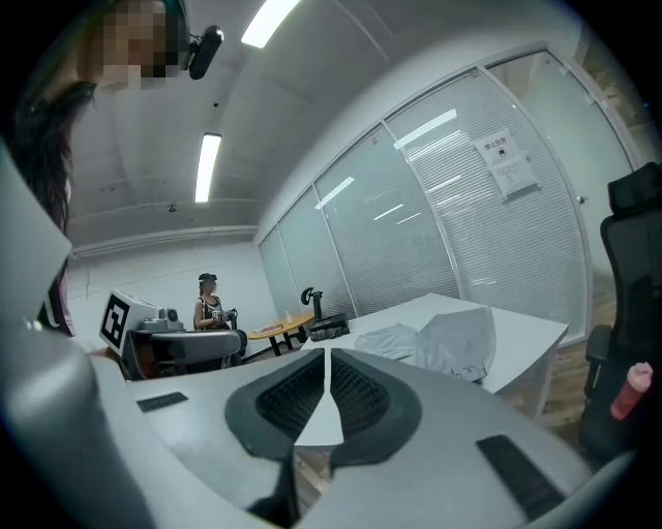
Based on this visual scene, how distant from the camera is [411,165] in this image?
1.085 meters

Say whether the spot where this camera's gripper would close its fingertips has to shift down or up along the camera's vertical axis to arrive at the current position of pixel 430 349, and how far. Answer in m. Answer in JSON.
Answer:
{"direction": "down", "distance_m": 0.228}

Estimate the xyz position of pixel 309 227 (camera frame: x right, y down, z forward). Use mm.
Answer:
(-276, -529, 2017)

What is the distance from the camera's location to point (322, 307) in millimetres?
2102

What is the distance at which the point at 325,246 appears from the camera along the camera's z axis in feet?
6.185

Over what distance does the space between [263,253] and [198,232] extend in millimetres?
1293

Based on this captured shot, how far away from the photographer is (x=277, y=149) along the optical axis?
2221 mm

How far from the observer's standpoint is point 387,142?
116.4 centimetres

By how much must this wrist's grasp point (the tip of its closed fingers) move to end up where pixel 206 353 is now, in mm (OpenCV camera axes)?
(-117, 33, 14)

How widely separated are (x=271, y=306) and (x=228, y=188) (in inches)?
99.89

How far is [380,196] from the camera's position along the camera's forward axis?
52.38 inches

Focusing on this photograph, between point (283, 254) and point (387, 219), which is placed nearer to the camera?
point (387, 219)

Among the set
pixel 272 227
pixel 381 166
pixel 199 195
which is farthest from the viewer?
pixel 272 227

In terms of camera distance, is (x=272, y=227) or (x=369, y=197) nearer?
(x=369, y=197)

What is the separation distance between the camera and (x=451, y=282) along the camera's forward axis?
1.047 m

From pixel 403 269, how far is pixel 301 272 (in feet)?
4.765

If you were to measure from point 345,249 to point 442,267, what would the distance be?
0.956 metres

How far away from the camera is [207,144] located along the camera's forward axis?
1.099 m

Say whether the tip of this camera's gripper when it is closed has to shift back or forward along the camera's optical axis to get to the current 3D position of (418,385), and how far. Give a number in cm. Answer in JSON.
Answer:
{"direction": "back", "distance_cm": 5.0}

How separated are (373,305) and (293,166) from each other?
218.3cm

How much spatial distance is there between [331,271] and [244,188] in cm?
259.8

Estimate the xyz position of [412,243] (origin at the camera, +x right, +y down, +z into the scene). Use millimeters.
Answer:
(686, -207, 1221)

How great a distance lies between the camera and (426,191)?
41.54 inches

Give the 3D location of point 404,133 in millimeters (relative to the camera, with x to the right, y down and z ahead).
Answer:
(649, -1174, 1041)

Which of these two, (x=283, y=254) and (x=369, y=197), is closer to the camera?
(x=369, y=197)

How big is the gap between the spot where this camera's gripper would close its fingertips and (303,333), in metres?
1.865

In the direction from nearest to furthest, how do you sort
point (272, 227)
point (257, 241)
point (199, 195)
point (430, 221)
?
point (430, 221) → point (199, 195) → point (272, 227) → point (257, 241)
